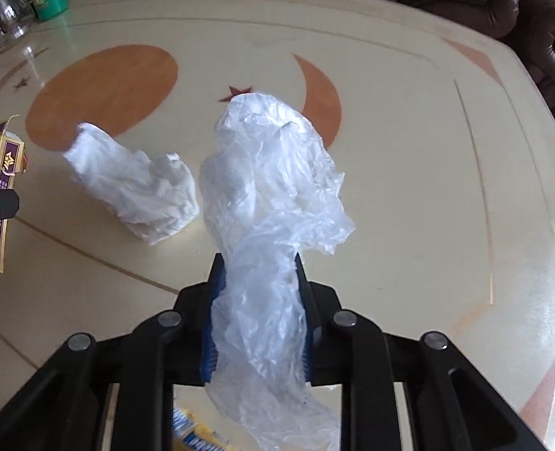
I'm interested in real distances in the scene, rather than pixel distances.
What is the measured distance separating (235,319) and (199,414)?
0.369 feet

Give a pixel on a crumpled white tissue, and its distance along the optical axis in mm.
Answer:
(141,188), 168 mm

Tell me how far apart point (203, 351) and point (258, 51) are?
33.0 centimetres

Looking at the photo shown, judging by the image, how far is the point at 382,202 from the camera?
0.723 feet

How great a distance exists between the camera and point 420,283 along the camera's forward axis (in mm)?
192

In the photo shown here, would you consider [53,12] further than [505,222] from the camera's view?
Yes

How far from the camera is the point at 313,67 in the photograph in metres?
0.294

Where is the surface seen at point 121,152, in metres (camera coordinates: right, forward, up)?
(-0.093, 0.159, 0.042)

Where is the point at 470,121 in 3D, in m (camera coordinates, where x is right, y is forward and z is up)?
(0.218, 0.270, 0.107)

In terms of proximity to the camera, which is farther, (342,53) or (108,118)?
(342,53)

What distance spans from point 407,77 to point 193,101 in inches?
9.57

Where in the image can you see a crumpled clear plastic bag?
(273, 168)

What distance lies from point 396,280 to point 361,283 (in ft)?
0.084

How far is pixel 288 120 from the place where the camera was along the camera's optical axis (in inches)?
5.42

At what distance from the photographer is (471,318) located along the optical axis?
179mm

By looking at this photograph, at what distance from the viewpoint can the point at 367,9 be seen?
382mm

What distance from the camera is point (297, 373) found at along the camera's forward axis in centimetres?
8.8

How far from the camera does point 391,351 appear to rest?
0.249 feet

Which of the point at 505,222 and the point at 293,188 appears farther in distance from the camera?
the point at 505,222
